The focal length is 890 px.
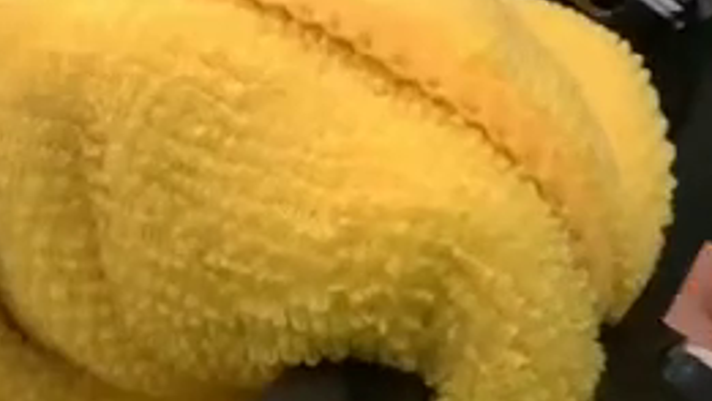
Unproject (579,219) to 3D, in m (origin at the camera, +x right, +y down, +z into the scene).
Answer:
(0.021, 0.002, 0.083)

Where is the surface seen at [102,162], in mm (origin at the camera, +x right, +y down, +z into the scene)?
(-23, -4, 80)

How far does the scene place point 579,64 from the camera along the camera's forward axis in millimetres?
93

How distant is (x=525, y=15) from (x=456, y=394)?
0.044m

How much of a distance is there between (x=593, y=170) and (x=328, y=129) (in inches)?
1.04

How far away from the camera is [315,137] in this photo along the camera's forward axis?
0.256 ft

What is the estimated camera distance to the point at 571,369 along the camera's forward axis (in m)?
0.072

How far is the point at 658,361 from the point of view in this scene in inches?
2.85

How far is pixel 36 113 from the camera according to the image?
0.273 feet

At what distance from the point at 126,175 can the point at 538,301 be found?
0.037m

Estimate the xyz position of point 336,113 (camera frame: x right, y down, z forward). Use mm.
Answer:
(-2, -8, 79)

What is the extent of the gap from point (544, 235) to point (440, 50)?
20 mm

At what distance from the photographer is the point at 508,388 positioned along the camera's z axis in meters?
0.071

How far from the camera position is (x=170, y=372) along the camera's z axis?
0.271ft

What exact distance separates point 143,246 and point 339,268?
1.8 cm

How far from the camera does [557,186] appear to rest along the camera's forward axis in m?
0.082

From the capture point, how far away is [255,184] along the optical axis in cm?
7.7
